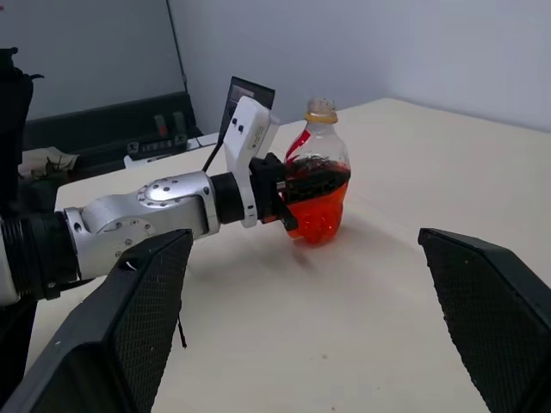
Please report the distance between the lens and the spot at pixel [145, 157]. 101.7 centimetres.
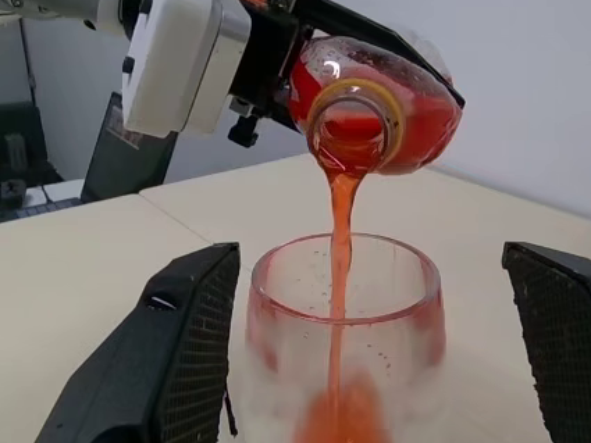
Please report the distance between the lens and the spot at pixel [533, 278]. 8.9 centimetres.
